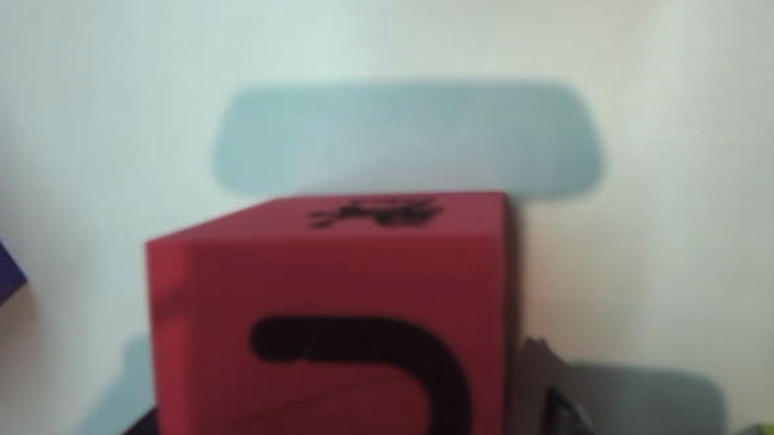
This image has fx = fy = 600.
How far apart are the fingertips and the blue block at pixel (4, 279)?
111 millimetres.
